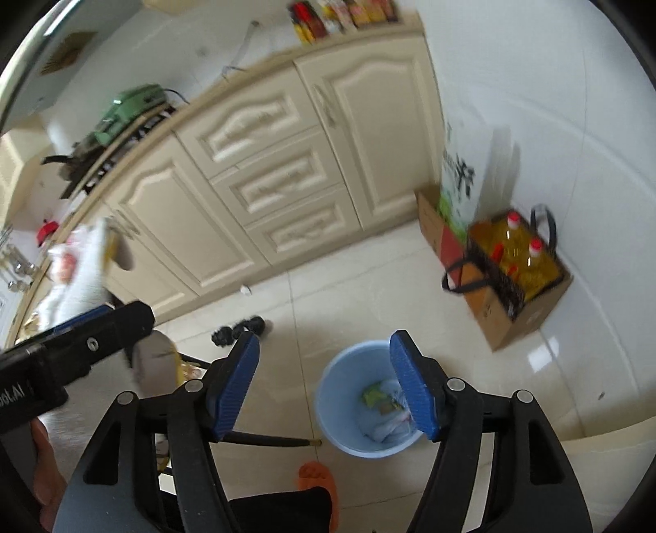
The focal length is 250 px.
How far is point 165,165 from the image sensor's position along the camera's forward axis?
63.3 cm

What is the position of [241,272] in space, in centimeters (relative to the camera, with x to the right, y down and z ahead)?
(-34.0, 1.4, 103.4)

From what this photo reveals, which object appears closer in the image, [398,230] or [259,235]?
[259,235]

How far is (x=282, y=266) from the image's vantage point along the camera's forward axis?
41.47 inches

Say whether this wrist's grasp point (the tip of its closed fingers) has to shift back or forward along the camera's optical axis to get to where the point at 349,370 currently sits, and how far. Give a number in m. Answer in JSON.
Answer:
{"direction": "forward", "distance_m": 0.414}

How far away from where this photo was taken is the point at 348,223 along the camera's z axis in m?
0.95

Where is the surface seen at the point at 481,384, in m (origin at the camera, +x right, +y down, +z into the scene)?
(0.444, 0.319, 0.547)

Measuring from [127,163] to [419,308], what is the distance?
3.516 ft

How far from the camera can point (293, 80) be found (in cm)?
54.0

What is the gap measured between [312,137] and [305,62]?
0.24 m

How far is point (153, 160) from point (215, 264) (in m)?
0.49

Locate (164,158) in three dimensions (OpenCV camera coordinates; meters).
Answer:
(-0.486, -0.343, 0.616)

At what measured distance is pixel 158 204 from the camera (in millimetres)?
721

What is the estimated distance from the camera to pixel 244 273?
1.04 meters

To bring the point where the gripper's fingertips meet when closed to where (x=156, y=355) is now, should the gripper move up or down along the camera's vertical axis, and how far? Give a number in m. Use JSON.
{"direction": "down", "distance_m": 0.137}

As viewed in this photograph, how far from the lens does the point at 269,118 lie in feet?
2.01

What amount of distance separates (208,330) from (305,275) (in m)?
0.52

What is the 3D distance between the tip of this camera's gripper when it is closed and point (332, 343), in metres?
0.72

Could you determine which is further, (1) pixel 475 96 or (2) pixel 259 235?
(2) pixel 259 235

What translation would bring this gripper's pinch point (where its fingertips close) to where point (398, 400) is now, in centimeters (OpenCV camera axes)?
(20.2, 30.9, 45.5)

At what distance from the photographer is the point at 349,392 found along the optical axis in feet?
1.93

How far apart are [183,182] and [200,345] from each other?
2.342 feet

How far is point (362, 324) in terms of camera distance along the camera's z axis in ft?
2.69

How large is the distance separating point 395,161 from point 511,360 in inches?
28.92

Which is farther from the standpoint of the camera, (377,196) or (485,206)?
(377,196)

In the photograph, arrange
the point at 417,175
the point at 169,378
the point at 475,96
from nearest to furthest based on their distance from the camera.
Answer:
1. the point at 169,378
2. the point at 475,96
3. the point at 417,175

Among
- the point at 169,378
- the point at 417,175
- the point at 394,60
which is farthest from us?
the point at 417,175
